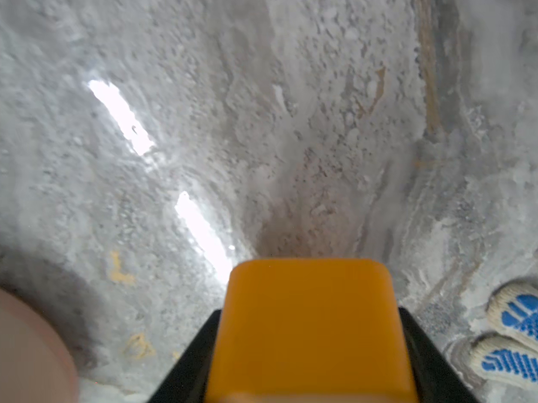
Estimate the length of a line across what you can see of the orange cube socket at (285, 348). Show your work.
Actual size ≈ 4.6 cm
Edges: (214, 348), (406, 348)
Size in the image = 406 − 214 = 192 px
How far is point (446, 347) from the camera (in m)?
0.154
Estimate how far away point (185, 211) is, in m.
0.101
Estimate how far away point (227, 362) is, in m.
0.064
